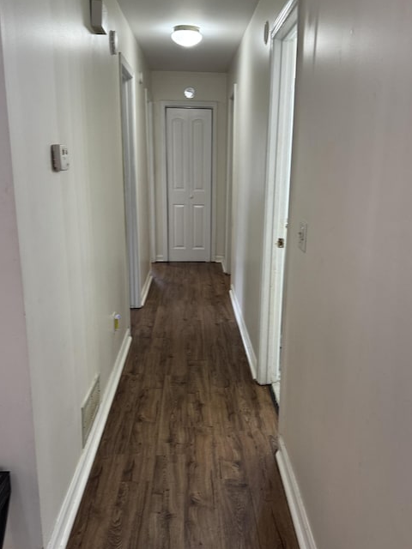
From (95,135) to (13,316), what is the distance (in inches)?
52.3

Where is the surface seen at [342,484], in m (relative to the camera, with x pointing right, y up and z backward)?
(0.39, -0.59, -1.33)

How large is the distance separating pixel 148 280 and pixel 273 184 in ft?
9.12

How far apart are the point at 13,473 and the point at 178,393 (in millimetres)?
1495

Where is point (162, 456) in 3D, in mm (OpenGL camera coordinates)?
(-210, -894, -2354)

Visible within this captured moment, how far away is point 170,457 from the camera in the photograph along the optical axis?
7.70 feet

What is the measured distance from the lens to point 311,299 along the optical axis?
1742mm

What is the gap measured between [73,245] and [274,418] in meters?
1.49

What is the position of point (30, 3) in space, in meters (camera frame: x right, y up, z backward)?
(-0.53, 0.83, -1.51)

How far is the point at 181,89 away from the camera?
5.95 meters

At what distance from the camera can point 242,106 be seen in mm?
4179

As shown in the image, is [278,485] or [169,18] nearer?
[278,485]

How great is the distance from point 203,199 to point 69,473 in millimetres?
4736

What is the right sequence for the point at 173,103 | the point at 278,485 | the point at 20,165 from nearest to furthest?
the point at 20,165
the point at 278,485
the point at 173,103

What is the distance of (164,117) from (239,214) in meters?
2.50

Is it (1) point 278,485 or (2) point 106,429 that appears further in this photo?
(2) point 106,429

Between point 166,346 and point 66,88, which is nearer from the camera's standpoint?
point 66,88

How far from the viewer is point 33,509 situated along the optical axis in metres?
1.59

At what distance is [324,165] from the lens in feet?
5.21

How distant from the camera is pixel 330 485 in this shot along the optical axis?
145 centimetres

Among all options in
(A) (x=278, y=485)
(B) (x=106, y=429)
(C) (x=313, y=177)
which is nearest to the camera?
(C) (x=313, y=177)

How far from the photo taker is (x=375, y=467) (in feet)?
3.54

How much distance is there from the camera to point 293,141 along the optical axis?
2.10m
